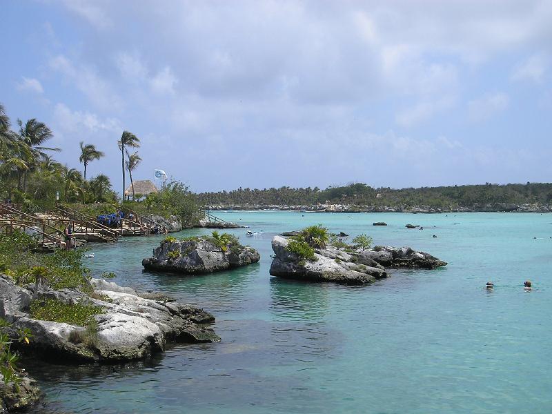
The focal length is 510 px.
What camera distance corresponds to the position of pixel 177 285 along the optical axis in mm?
25484

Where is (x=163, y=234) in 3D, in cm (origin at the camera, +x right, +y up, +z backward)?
(-1359, -337, -6200)

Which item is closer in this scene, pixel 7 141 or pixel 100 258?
pixel 100 258

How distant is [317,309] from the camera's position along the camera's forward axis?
20.0m

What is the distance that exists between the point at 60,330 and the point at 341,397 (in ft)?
22.7

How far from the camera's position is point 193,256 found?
29.3 meters

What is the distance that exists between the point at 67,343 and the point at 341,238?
44.9 metres

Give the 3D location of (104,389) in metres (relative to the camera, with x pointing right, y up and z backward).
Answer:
(-3.72, -3.96, -11.17)

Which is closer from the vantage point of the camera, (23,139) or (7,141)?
(7,141)

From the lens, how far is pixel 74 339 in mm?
12609

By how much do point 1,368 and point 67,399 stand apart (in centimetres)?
180

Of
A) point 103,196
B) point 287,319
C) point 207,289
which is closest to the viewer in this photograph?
point 287,319

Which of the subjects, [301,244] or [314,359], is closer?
[314,359]

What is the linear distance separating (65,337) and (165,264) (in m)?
17.0

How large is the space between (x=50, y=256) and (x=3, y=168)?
37912mm

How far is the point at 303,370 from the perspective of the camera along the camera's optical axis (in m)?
12.8

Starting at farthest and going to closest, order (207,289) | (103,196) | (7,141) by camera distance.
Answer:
(103,196) → (7,141) → (207,289)

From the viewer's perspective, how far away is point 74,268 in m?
16.9

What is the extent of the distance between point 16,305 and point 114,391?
410cm

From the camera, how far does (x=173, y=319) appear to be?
51.4 feet

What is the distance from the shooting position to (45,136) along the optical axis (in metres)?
63.6

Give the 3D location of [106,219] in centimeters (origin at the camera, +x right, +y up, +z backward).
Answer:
(-1907, -136, -5797)

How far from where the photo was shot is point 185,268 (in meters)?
29.1
